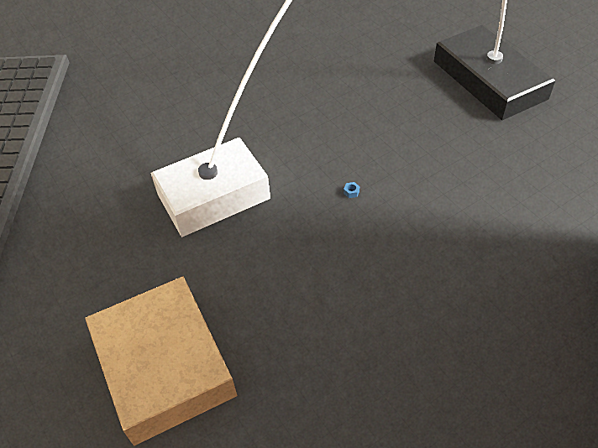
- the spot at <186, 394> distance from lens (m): 0.421
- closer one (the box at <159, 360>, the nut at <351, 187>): box
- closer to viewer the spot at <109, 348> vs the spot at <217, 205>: spot at <109, 348>
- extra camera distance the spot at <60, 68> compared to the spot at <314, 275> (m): 0.171
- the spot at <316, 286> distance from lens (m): 0.508
